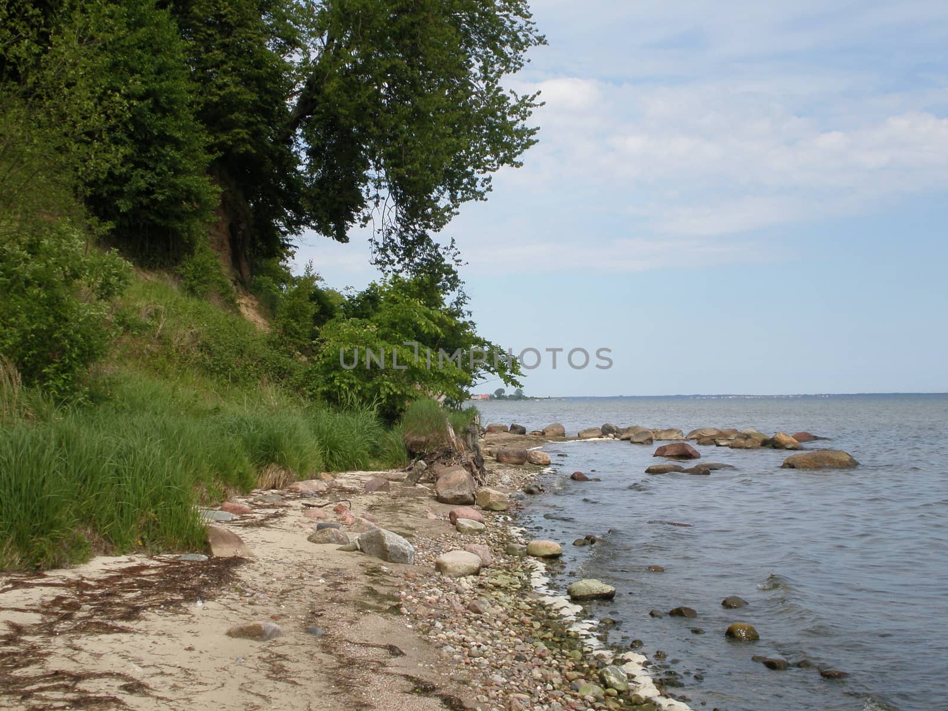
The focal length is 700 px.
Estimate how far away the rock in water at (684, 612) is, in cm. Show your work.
Opposite edges: (668, 612), (697, 614)
Real size ≈ 29.8 cm
Size in the image = √((697 − 668)² + (614 − 612)²) = 29 px
Depth = focal length × real size / size in the image = 700 × 29.8 / 29 = 719.3 cm
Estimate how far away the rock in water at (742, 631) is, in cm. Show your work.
Opposite edges: (725, 631), (759, 636)
Real size ≈ 33.1 cm
Size in the image = √((759 − 725)² + (636 − 631)²) = 34 px
Depth = focal length × real size / size in the image = 700 × 33.1 / 34 = 681.5 cm
